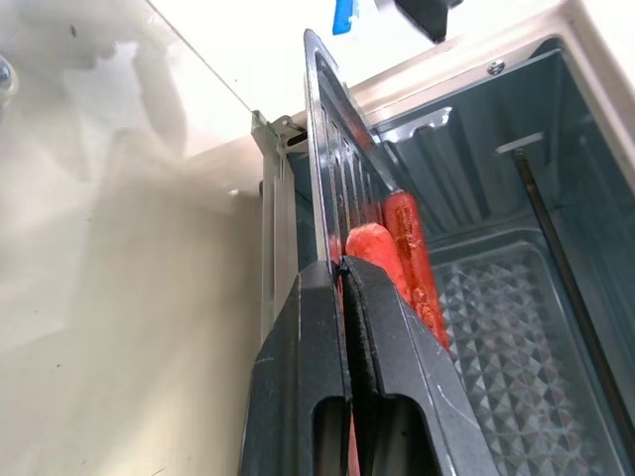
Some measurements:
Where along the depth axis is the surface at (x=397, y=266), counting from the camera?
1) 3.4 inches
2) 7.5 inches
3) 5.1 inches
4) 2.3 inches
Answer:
3
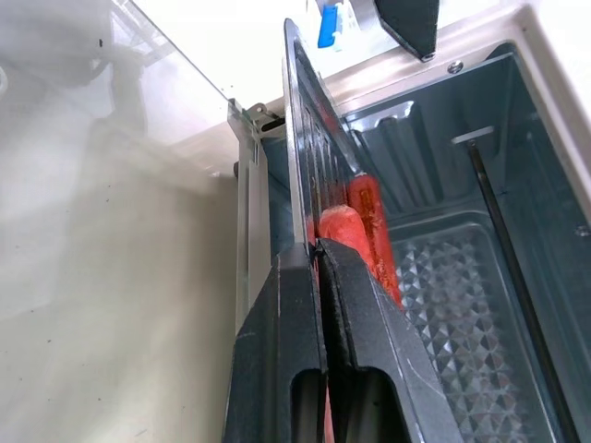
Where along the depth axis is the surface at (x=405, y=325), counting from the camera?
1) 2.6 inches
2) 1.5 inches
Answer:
1
